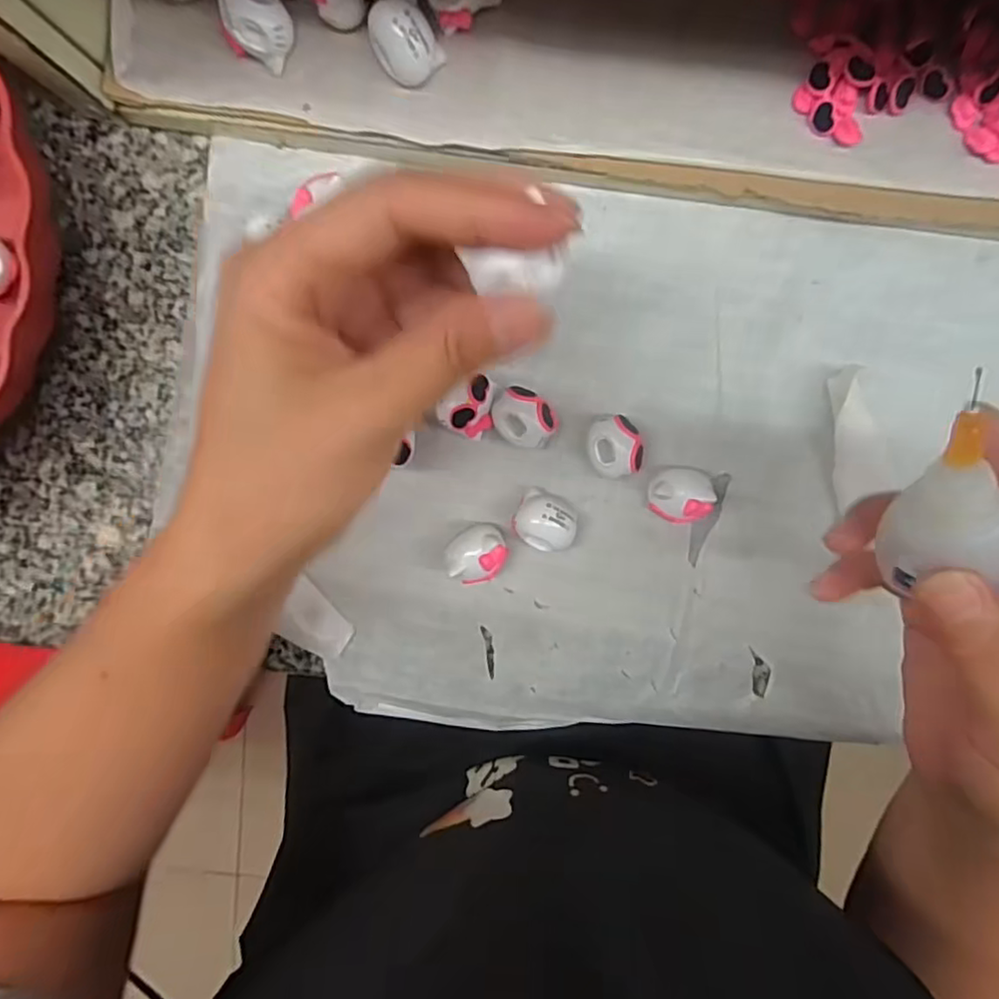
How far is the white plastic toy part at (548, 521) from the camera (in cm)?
26.2
